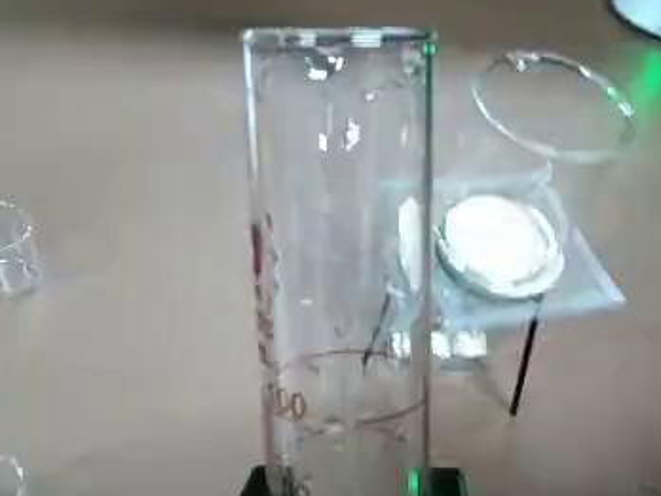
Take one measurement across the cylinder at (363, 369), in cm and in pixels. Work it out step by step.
Physical size ~ 2.9 cm
Endpoints: (263, 369), (428, 369)
Size in the image = 428 - 263 = 165 px
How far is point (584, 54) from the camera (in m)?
0.926
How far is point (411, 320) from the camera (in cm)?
12.8
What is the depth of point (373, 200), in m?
0.121
